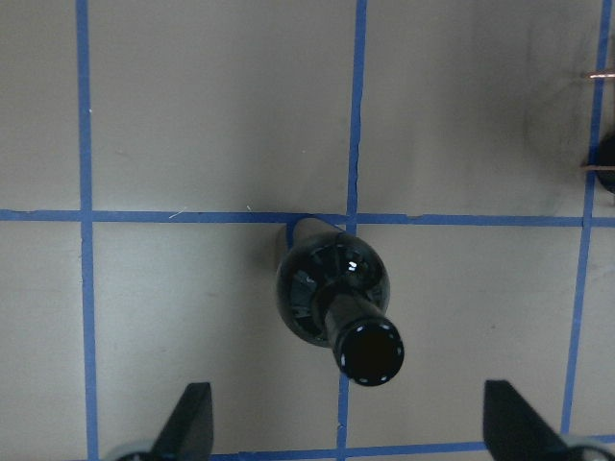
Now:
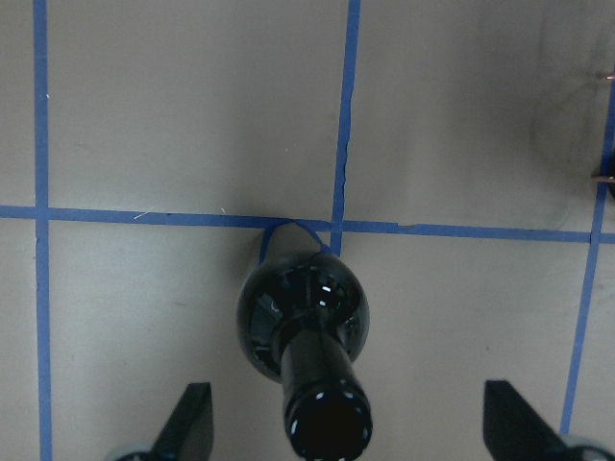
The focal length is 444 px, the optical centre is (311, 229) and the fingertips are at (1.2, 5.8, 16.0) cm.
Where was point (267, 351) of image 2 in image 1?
[307, 317]
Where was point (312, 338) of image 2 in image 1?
[346, 296]
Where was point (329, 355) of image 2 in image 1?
[363, 306]
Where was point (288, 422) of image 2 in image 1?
[338, 356]
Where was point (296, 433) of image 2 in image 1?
[345, 363]
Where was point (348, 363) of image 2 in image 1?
[379, 312]
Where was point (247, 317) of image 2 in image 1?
[286, 291]
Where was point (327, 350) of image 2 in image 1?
[360, 303]
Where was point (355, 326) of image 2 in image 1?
[378, 297]
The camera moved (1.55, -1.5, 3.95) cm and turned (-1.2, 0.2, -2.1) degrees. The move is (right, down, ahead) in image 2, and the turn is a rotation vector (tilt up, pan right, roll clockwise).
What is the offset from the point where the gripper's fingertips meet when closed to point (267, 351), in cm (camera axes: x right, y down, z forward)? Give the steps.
In image 1: (307, 317)
Lens distortion: small
Corrected for the turn = (307, 317) rotated by (1.2, -0.2, 2.1) degrees = (302, 307)
Shift in y = 307 - 351 = -44 px
Pixels from centre = 307 - 229 = 78 px
Depth = (focal length * move down - pixels from centre * move ahead) / shift = (444 * (-1.5) - 78 * 3.95) / (-44) = (-666 - 308.1) / (-44) = -974.1 / (-44) = 22.1 cm
Right of the camera = (x - centre x) * depth / focal length = (267 - 311) * 22.1 / 444 = -2.2 cm
Down from the camera = (y - centre y) * depth / focal length = (351 - 229) * 22.1 / 444 = 6.1 cm
From the fingertips = (right, down, depth) - fingertips = (-2.2, 6.1, 22.1) - (1.2, 5.8, 16.0) = (-3.4, 0.3, 6.1) cm
Is that point where the fingertips would close? no
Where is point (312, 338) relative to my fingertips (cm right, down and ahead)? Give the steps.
In image 1: (346, 296)
Lens distortion: small
Corrected for the turn = (346, 296) rotated by (1.2, -0.2, 2.1) degrees = (342, 288)
Shift in y = 288 - 338 = -50 px
Pixels from centre = 288 - 229 = 59 px
Depth = (focal length * move down - pixels from centre * move ahead) / shift = (444 * (-1.5) - 59 * 3.95) / (-50) = (-666 - 233.05) / (-50) = -899.05 / (-50) = 18.0 cm
Right of the camera = (x - centre x) * depth / focal length = (312 - 311) * 18.0 / 444 = 0.0 cm
Down from the camera = (y - centre y) * depth / focal length = (338 - 229) * 18.0 / 444 = 4.4 cm
From the fingertips = (right, down, depth) - fingertips = (0.0, 4.4, 18.0) - (1.2, 5.8, 16.0) = (-1.2, -1.4, 2.0) cm
Is that point where the fingertips would close? no
